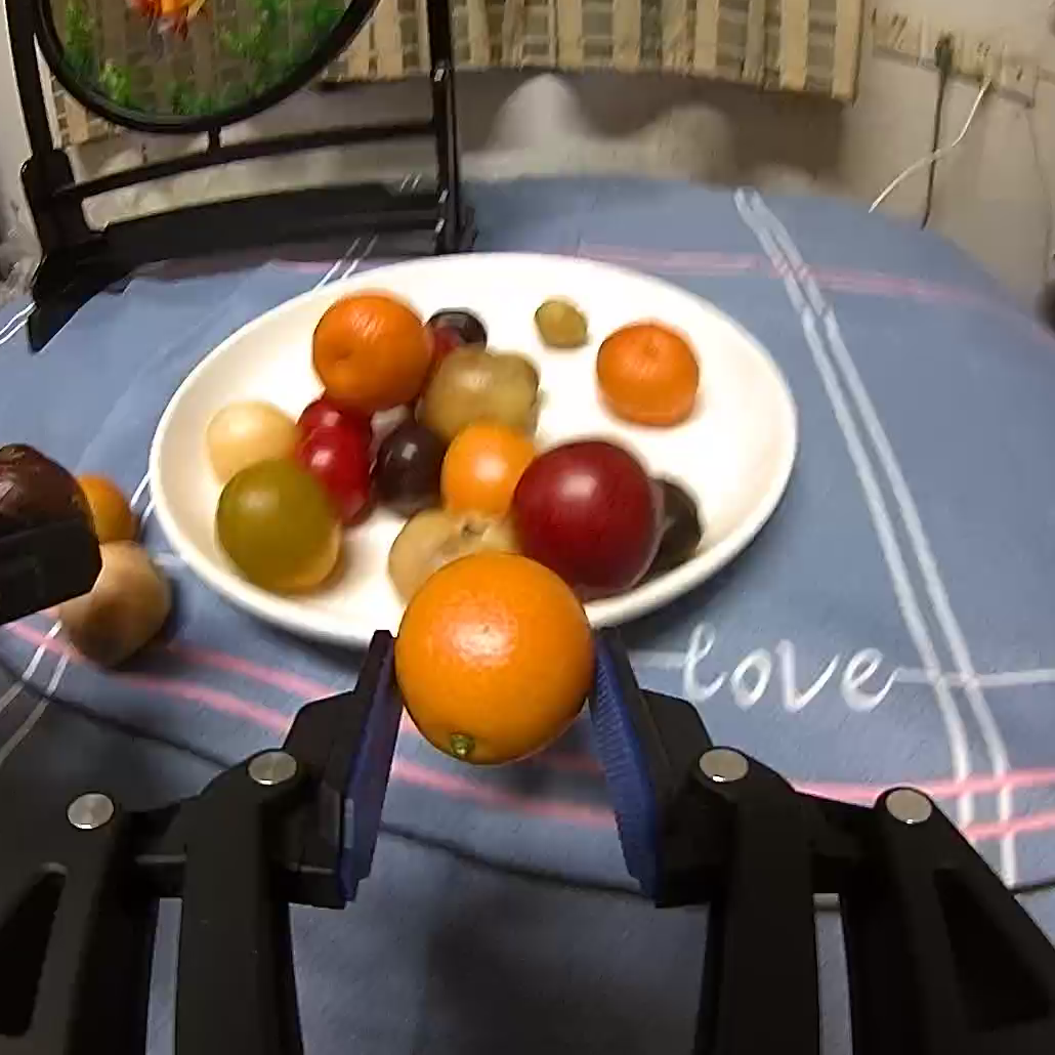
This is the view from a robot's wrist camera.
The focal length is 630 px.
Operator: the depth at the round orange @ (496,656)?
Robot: roughly 9.9 cm
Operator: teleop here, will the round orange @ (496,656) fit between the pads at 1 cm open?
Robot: nope
